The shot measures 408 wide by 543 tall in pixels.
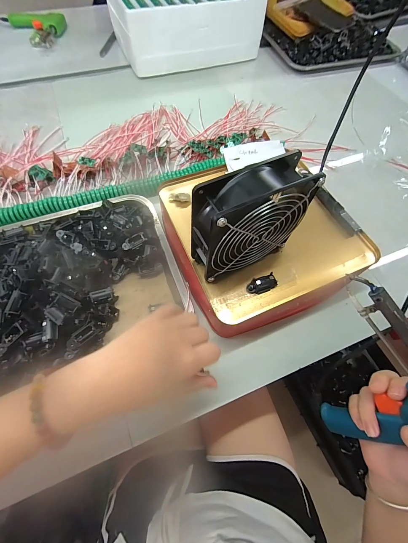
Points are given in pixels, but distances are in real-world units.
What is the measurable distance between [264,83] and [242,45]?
0.122 metres

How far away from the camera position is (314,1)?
0.704 metres

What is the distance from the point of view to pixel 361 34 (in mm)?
677

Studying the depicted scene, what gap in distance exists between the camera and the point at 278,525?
36.0 cm

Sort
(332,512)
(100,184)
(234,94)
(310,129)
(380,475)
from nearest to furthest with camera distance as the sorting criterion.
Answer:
(380,475) < (100,184) < (310,129) < (234,94) < (332,512)

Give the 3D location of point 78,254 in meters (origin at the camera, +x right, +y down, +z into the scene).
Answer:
(-0.168, -0.023, 0.325)

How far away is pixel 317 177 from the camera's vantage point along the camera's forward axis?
0.220 meters

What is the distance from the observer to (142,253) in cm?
36.5

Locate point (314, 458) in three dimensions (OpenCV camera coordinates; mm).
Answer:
(412, 701, 905)

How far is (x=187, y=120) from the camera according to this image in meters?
0.528

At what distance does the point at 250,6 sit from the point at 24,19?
0.642 meters

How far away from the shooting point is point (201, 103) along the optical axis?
56.6 centimetres

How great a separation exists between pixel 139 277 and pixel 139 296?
0.101 feet

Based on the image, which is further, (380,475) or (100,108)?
(100,108)

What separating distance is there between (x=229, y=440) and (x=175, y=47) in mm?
866

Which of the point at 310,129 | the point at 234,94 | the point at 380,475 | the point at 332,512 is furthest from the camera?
the point at 332,512

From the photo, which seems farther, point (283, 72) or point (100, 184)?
point (283, 72)

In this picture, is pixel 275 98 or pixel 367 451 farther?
pixel 275 98

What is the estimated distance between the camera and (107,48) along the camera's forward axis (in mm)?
658

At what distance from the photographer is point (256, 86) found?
0.603m

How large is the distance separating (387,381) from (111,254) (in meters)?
0.354

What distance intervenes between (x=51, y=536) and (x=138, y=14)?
118.5 centimetres

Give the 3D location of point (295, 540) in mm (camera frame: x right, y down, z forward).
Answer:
(133, 390, 350)
